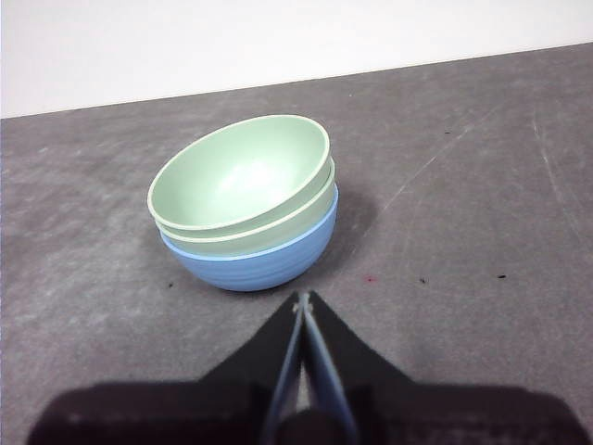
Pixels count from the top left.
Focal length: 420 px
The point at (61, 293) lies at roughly 35.3 centimetres from the camera.
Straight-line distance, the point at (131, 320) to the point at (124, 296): 3.1 centimetres.
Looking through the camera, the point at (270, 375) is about 8.1 centimetres away.
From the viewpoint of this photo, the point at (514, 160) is 41.1 centimetres away.
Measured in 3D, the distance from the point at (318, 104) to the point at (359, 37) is 15.1 centimetres.
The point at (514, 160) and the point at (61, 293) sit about 43.1 centimetres from each other.
